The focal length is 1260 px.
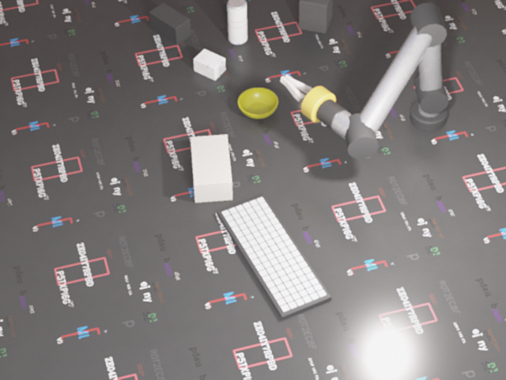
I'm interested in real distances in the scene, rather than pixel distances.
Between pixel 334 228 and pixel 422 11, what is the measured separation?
0.571 meters

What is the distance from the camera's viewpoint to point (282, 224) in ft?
10.129

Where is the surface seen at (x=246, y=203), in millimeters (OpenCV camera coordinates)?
(-17, 34, 3130)

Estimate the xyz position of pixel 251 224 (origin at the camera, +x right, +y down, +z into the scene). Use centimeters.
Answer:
(-0.3, 8.4, 308.5)

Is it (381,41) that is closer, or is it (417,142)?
(417,142)

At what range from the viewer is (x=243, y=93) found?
3.373 m

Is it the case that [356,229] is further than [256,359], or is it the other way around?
[356,229]

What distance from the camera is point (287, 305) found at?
2.917m

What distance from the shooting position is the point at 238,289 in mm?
2973

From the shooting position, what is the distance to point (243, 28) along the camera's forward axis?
351.3 cm

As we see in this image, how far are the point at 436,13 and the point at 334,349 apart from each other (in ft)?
2.821

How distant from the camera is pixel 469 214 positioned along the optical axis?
3.118 meters

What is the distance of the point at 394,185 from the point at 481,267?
325mm

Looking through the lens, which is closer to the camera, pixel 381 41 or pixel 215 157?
pixel 215 157

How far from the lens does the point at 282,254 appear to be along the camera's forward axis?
3.024 m

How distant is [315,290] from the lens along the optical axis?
294.7cm

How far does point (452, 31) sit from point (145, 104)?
2.961ft
